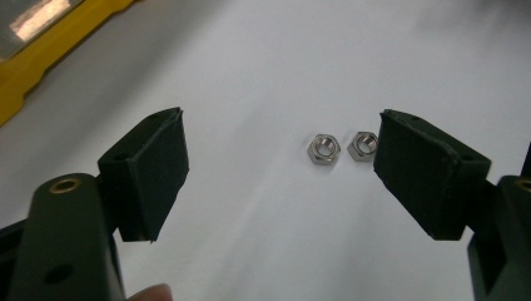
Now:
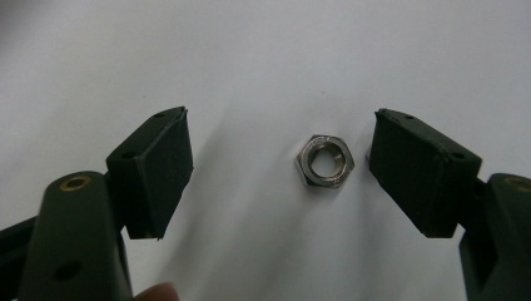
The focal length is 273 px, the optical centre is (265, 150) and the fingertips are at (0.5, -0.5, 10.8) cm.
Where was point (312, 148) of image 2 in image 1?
[317, 143]
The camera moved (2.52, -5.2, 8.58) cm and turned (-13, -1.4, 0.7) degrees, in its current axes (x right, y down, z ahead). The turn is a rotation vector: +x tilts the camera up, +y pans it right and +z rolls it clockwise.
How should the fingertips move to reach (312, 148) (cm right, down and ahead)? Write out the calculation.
In image 1: (317, 143)
Lens distortion: small
Without the rotation = (317, 143) rotated by (13, 1.4, -0.7) degrees = (325, 79)
Disparity in y = 79 - 148 = -69 px
Pixels from centre = 79 - 150 = -71 px
Depth = (focal length * move down - pixels from centre * move ahead) / disparity = (273 * (-5.2) - (-71) * 8.58) / (-69) = (-1419.6 - (-609.18)) / (-69) = -810.42 / (-69) = 11.7 cm
Right of the camera = (x - centre x) * depth / focal length = (312 - 265) * 11.7 / 273 = 2.0 cm
Down from the camera = (y - centre y) * depth / focal length = (148 - 150) * 11.7 / 273 = -0.1 cm
From the fingertips = (right, down, depth) - fingertips = (2.0, -0.1, 11.7) - (0.5, -0.5, 10.8) = (1.5, 0.4, 0.9) cm
Is that point where the fingertips would close? maybe
